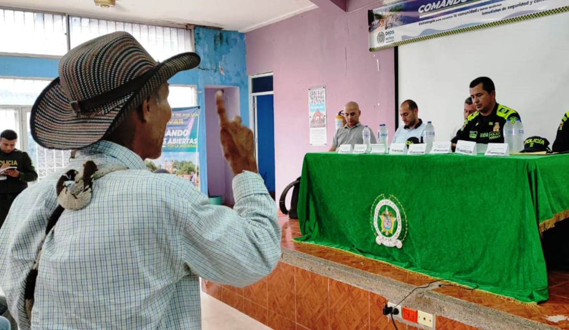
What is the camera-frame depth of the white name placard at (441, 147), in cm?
273.8
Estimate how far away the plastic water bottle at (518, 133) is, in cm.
285.9
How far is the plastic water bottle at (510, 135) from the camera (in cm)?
289.5
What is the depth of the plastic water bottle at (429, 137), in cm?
317.2
